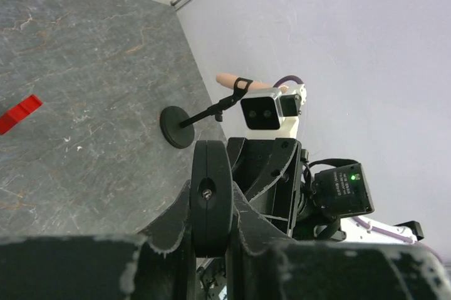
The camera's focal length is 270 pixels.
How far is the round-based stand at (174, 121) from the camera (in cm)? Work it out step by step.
Real span ≈ 11.3 cm
Endpoints: (168, 106), (185, 147)
Span in pixels = √((185 − 168)² + (147 − 106)²) = 44 px
Distance from the camera = focal length × real span ÷ span in pixels = 270 × 11.3 ÷ 44 = 69.3 cm
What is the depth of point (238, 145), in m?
0.286
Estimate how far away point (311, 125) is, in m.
0.807
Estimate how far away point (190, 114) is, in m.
0.783
